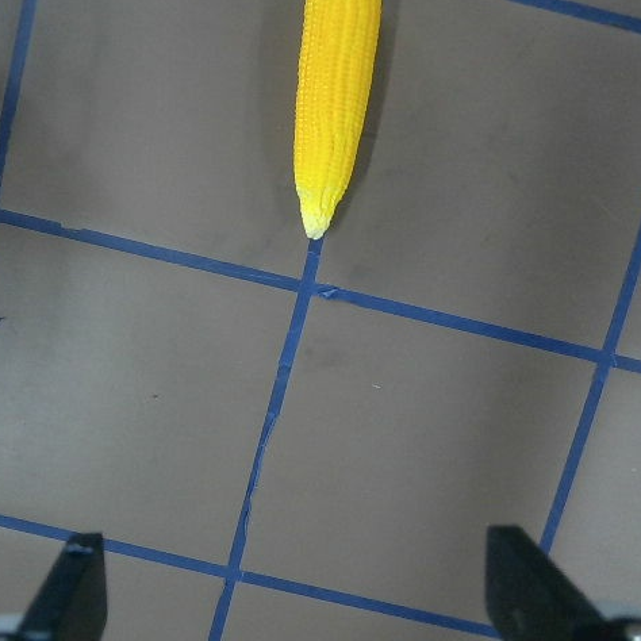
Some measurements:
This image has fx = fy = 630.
To grasp the corn @ (342, 19), the jaws have to slide right.
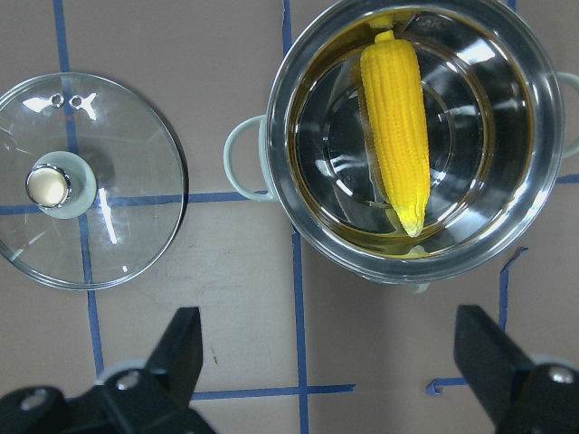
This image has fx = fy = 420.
To grasp the corn @ (389, 63), the jaws have to slide right.
